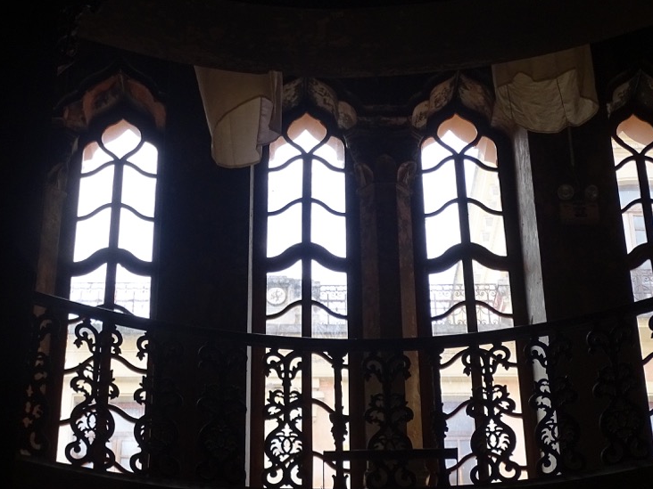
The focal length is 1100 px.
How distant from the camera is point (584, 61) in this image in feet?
28.6

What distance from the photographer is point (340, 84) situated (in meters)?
10.6

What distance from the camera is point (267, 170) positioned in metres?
10.5

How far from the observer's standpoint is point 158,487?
623 centimetres

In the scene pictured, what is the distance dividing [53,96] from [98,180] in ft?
16.3

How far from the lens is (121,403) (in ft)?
31.7

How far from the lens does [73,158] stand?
10.3 metres

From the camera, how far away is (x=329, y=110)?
422 inches

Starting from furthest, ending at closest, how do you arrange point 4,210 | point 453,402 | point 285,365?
point 453,402 > point 285,365 > point 4,210

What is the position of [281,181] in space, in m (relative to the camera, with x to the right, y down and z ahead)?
(-0.43, -0.60, 10.48)

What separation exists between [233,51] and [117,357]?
2.44 meters

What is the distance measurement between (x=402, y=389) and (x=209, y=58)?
10.6ft

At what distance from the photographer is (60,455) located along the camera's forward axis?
893 cm

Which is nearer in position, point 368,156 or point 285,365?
point 285,365

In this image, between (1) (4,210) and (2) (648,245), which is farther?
(2) (648,245)

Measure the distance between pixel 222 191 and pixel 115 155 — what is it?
120 cm

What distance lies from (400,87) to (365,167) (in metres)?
0.94

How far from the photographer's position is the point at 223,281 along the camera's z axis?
9439 millimetres

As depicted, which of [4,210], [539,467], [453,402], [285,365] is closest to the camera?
[4,210]

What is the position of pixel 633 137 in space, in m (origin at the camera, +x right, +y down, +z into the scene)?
(2.97, -1.04, 10.63)

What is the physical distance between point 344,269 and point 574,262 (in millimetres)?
2046

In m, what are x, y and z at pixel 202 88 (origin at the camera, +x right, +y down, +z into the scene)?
(-0.98, -1.23, 8.70)
